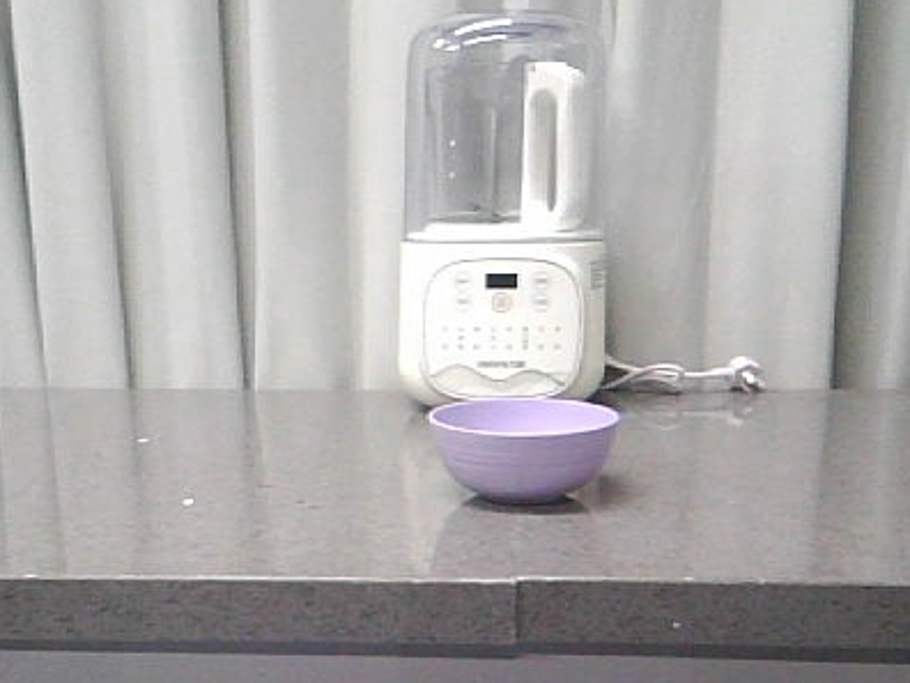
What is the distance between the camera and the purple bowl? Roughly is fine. 75 cm
